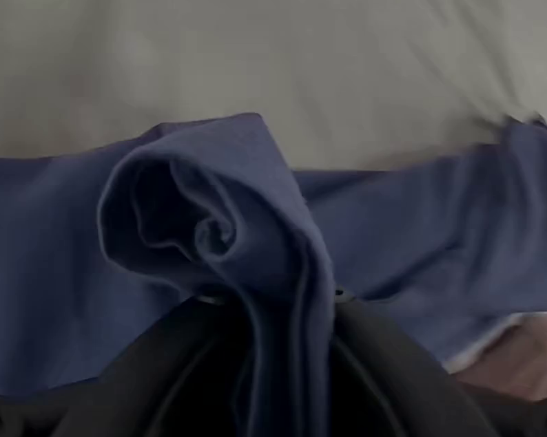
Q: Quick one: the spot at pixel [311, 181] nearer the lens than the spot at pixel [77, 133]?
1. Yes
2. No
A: 2
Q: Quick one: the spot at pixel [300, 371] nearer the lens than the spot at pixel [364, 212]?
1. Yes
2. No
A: 1
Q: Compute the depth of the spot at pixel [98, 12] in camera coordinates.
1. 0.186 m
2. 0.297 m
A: 1
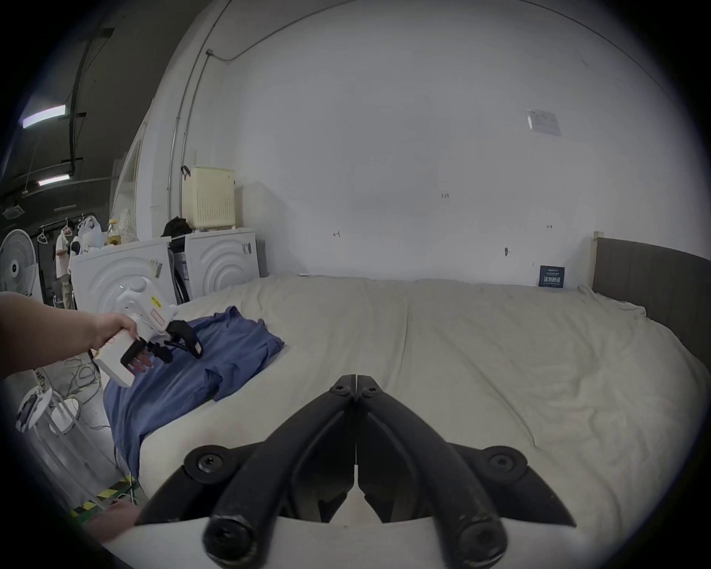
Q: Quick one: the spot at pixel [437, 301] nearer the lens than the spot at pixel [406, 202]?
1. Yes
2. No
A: 1
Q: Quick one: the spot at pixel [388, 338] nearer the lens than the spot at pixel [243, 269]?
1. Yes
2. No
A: 1
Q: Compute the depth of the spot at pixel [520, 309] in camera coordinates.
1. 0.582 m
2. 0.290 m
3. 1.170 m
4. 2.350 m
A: 1
